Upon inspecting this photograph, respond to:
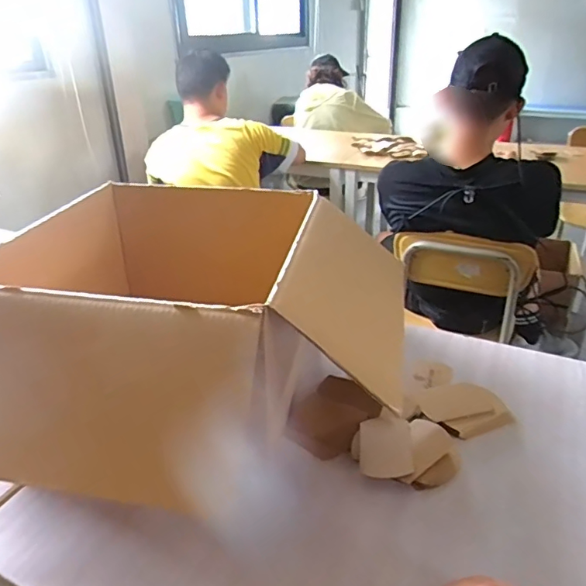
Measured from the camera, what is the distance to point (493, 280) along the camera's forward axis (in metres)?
1.221

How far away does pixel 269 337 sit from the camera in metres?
0.519

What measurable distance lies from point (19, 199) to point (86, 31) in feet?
2.115

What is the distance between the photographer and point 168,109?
240.3 centimetres

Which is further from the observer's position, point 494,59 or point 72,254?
point 494,59

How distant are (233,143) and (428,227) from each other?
0.785m

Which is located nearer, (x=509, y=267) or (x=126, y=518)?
(x=126, y=518)

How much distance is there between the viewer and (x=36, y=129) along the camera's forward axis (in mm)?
1752

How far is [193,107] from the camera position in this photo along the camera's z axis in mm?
1707

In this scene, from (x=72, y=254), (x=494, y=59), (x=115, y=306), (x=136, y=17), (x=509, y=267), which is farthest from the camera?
(x=136, y=17)

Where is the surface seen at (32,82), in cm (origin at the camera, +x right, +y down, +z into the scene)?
(-89.9, -72.9, 169.4)

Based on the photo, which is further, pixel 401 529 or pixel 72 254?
pixel 72 254

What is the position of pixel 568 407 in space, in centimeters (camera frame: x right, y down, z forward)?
(36.3, 15.0, 65.9)

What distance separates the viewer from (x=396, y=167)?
1224 mm

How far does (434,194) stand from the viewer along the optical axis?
119.5 centimetres

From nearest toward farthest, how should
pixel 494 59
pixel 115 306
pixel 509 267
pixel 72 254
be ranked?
pixel 115 306, pixel 72 254, pixel 494 59, pixel 509 267

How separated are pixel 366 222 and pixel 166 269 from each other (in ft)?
5.380

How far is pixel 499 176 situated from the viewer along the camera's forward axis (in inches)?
43.45

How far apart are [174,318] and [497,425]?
1.391ft

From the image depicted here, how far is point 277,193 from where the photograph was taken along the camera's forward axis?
800mm

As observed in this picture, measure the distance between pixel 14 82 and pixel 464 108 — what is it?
1452 millimetres

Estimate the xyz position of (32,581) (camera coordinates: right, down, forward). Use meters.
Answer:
(-0.245, 0.271, 0.477)

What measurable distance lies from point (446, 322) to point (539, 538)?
3.311 ft
